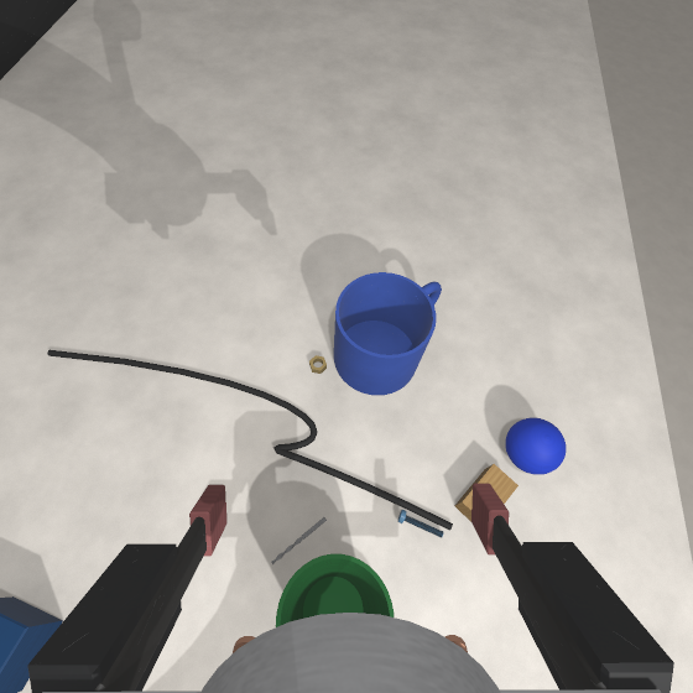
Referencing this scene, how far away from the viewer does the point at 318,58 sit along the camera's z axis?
2.333ft

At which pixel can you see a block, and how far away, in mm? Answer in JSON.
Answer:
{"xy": [498, 483], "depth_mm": 375}

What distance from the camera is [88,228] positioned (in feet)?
1.70

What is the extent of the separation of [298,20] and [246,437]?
76.1 cm

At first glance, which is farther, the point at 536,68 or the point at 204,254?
the point at 536,68

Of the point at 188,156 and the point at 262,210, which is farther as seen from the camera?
the point at 188,156

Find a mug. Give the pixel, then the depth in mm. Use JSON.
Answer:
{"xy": [383, 328], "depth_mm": 468}

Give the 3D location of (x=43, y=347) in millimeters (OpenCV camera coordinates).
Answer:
(-314, 1, 442)

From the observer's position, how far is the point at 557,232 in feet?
1.81

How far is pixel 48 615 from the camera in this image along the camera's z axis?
33.1 cm

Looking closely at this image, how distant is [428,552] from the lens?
1.212 ft

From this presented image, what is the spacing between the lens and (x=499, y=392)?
1.453ft

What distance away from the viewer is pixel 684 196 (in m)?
1.96

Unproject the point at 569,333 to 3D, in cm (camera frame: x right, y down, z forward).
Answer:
(25.2, -1.5, 48.1)

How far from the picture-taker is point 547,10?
0.82 meters

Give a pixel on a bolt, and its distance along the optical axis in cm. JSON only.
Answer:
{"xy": [420, 524], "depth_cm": 37.2}

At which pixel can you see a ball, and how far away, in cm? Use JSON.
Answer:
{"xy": [535, 446], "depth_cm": 36.9}

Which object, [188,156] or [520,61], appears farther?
[520,61]

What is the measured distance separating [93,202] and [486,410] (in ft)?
1.76

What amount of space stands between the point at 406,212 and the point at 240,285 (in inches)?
9.28

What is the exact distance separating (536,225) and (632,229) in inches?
65.56

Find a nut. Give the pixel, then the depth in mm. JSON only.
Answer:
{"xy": [318, 360], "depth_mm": 447}
